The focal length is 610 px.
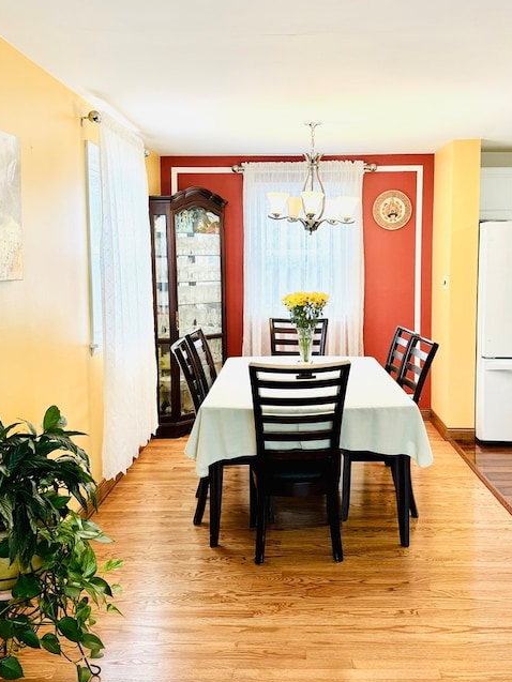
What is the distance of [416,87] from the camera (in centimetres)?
313

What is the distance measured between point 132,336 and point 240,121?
63.1 inches

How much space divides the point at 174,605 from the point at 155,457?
6.57ft

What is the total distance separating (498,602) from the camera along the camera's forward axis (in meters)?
2.61

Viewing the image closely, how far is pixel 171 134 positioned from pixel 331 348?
2.31 metres

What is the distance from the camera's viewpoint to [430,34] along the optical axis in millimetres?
2355

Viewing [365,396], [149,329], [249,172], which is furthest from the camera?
[249,172]

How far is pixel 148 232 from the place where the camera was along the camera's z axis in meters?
4.48

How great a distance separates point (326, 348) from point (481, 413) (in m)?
1.42

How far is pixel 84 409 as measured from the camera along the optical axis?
3.60 m

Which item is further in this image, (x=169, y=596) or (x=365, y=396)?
(x=365, y=396)

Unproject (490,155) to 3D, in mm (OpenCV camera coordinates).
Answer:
(2022, -1601, 5095)

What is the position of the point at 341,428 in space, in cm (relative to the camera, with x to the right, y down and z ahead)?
(42, 43, 297)

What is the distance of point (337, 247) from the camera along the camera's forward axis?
5384 millimetres

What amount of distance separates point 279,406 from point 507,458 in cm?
235

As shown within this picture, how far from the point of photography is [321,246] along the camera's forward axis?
5.39 m

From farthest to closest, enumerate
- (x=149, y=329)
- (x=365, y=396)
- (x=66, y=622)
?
1. (x=149, y=329)
2. (x=365, y=396)
3. (x=66, y=622)

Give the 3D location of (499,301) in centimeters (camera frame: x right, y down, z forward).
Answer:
(185, -30, 452)

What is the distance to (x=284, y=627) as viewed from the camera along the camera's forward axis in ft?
8.14

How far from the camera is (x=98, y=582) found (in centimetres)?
211

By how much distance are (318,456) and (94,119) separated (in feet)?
7.35

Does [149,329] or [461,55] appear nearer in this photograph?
[461,55]

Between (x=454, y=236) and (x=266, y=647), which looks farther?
(x=454, y=236)
